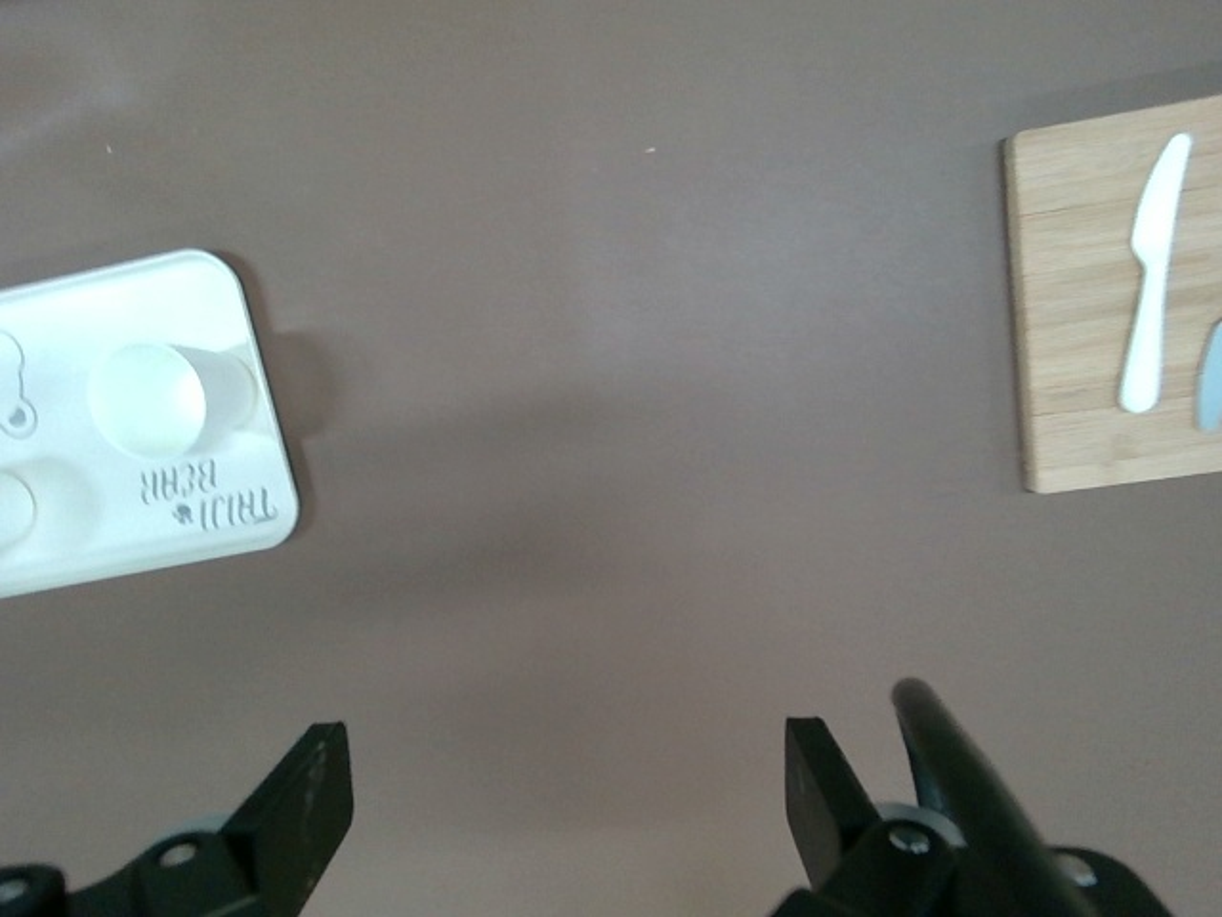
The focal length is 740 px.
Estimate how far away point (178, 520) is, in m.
0.560
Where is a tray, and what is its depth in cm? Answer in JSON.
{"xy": [113, 304], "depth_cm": 53.1}
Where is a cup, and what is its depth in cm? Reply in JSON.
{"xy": [165, 398], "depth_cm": 47.3}
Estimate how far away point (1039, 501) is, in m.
0.518
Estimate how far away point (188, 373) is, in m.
0.460
